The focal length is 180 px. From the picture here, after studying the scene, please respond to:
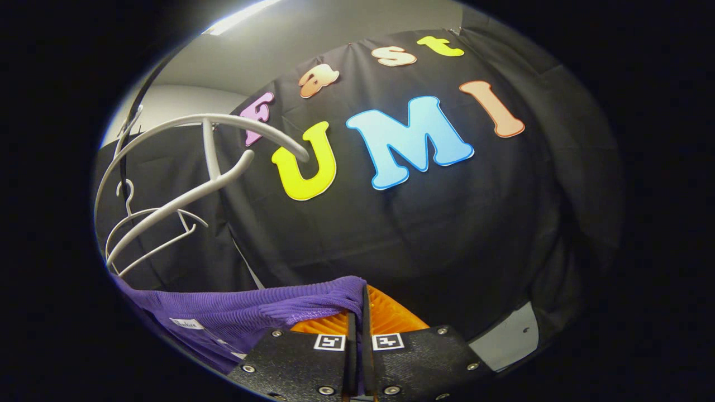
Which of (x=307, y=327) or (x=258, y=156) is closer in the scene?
(x=307, y=327)

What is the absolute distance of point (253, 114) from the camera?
2.537 ft

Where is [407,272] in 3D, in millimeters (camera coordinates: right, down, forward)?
(145, 226, 488)

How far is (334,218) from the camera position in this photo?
572 mm

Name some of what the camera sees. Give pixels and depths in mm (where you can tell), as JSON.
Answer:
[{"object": "small white label", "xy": [187, 324]}, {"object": "garment", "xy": [251, 315], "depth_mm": 98}]

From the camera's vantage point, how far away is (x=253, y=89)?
66.69 inches

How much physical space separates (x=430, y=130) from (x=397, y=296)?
23.58 inches

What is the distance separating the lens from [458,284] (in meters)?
0.465

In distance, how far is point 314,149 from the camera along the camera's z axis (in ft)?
2.120

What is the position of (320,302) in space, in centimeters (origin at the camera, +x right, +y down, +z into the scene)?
(-2.6, 7.4, 10.3)

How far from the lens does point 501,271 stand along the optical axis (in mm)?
471

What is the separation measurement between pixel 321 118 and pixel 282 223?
50.2 cm

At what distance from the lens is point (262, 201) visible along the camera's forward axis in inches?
27.87

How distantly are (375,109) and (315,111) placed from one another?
0.271 metres

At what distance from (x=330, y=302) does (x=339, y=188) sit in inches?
19.25

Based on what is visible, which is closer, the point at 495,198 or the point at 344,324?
the point at 344,324

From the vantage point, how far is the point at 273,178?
692 millimetres

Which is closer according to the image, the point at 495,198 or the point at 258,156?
the point at 495,198
